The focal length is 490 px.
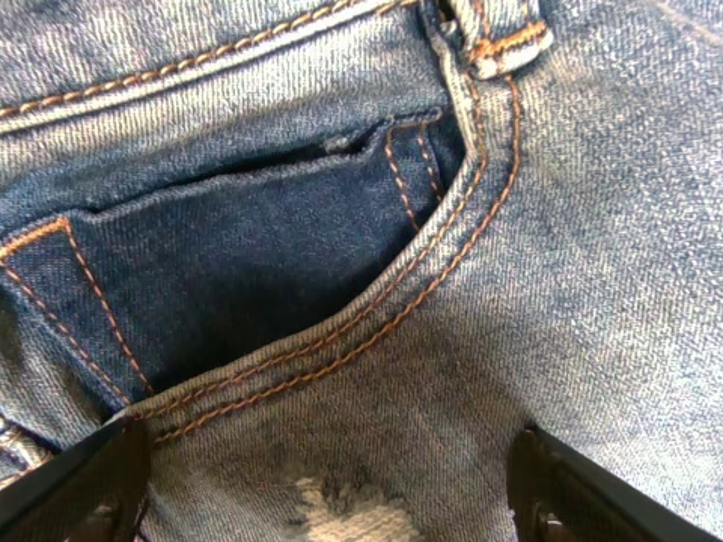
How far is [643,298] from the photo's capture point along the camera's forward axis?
94mm

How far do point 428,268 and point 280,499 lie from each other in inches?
2.08

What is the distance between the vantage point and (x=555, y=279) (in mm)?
92

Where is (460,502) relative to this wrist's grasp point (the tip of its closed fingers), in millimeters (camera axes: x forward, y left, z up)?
(4, -26, -12)

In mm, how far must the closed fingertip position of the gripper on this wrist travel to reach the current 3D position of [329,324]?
25

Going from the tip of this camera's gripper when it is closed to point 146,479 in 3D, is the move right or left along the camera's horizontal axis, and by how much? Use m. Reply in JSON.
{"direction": "left", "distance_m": 0.035}

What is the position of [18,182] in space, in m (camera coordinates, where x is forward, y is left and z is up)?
(0.076, 0.056, 0.014)

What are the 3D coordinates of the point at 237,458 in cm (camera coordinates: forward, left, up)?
(9.1, 2.4, -3.6)

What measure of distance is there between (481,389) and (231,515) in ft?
0.18

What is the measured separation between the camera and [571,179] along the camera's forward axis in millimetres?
88

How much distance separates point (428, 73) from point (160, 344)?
6.7cm

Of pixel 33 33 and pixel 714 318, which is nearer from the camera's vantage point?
pixel 33 33

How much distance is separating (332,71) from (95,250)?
50 mm

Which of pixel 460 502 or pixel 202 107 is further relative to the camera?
pixel 460 502

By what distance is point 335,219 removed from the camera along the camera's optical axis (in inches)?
3.37

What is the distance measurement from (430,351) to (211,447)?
0.147 feet

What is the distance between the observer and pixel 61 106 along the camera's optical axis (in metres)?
0.07

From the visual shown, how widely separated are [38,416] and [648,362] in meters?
0.11

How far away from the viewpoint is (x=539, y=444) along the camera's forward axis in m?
0.09

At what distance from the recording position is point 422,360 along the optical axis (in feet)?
0.30

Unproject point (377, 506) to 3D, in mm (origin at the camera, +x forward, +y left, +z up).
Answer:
(97, -3, -47)

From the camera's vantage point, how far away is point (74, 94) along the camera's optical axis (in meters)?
0.07

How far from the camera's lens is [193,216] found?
8.2 cm
